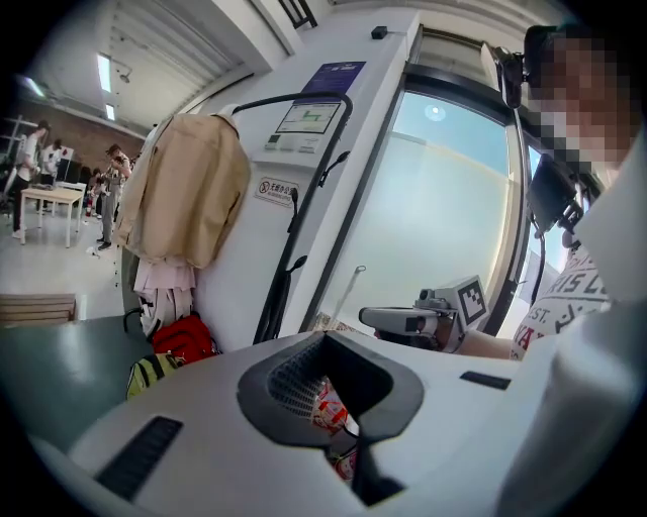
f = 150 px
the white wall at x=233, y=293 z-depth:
0.77 meters.
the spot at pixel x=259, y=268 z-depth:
0.70 meters.
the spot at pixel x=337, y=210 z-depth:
0.67 meters.
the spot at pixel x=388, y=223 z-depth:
0.83 meters.
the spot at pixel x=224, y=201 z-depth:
0.68 meters.
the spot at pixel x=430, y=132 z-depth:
0.73 meters.
